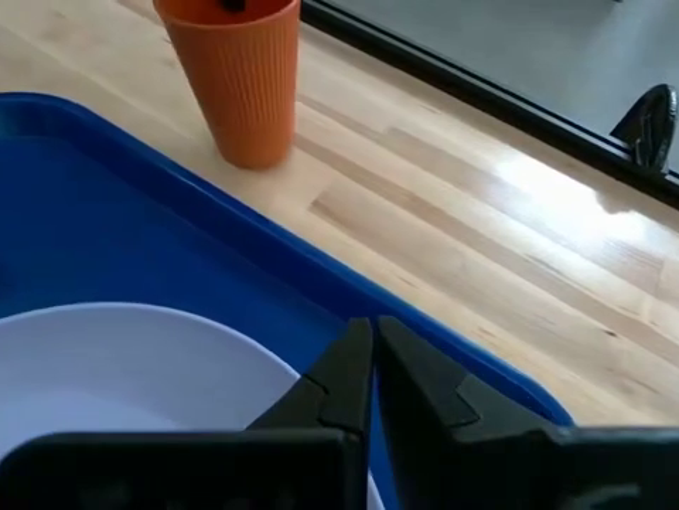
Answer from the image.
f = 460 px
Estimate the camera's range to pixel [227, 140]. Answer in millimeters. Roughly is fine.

302 mm.

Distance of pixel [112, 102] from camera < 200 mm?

No.

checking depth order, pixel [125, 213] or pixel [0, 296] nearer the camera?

Pixel [0, 296].

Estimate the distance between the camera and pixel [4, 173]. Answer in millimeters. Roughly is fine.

293 mm.

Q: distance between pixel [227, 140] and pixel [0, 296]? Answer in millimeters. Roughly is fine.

159 mm.

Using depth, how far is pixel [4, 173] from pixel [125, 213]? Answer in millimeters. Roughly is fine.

85 mm.

